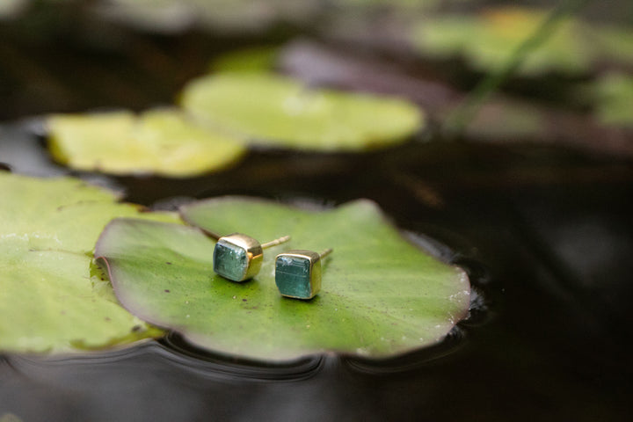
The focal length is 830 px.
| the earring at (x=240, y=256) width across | 0.8 cm |
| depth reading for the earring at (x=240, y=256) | 13.9 cm |
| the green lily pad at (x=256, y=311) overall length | 6.4 cm |
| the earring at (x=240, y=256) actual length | 1.4 cm |
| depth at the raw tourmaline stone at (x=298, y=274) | 13.7 cm |
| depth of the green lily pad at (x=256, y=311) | 13.7 cm |
